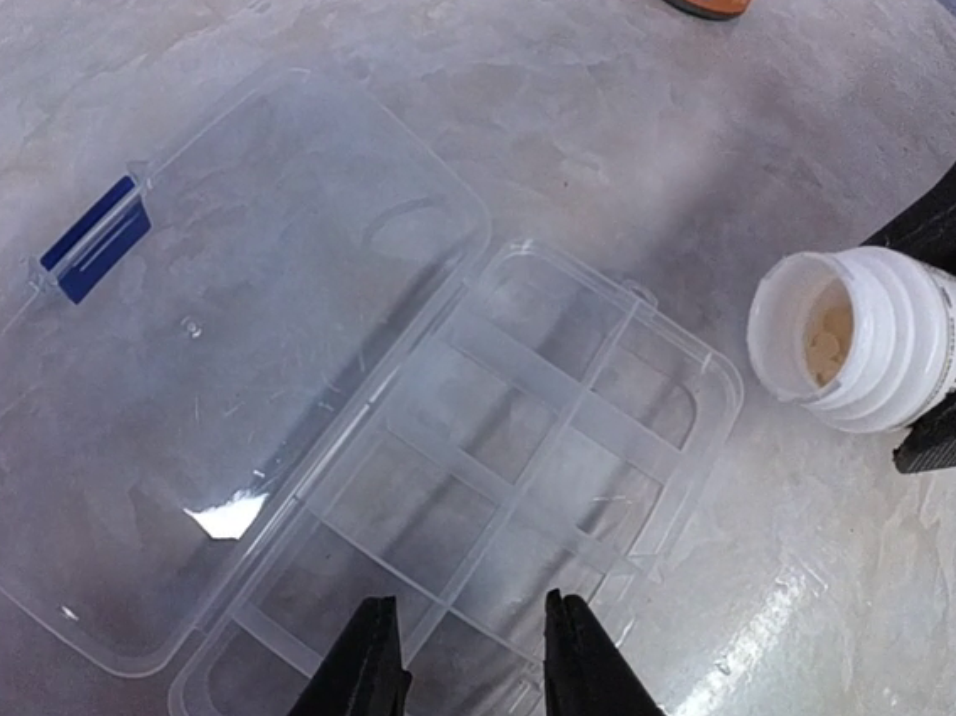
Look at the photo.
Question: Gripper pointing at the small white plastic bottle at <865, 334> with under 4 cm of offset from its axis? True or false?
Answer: False

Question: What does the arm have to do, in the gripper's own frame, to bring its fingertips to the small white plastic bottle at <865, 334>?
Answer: Right by 6.0 cm, up by 5.2 cm, forward by 0.6 cm

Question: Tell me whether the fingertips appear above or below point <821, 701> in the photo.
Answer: Above

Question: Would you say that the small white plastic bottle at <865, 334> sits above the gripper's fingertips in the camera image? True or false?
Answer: True

